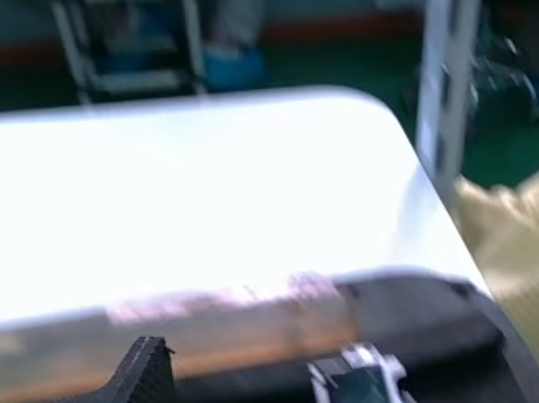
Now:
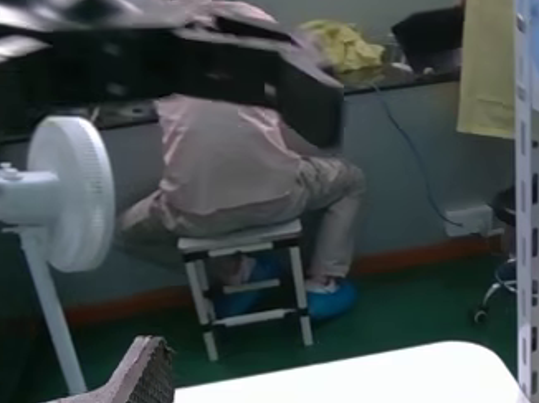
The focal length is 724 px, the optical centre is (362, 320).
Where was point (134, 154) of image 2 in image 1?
out of view
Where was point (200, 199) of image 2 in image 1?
out of view
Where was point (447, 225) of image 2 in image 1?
out of view
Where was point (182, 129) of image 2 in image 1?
out of view
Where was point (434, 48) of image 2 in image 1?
out of view
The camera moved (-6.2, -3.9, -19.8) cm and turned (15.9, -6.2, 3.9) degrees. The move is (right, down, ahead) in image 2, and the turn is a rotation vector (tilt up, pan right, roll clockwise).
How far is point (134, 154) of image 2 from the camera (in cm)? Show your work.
Same point in image 1: out of view, so can't triangulate
Depth by eye ≈ 236.9 cm
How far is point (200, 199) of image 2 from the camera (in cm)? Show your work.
Same point in image 1: out of view, so can't triangulate
Depth by eye ≈ 207.2 cm
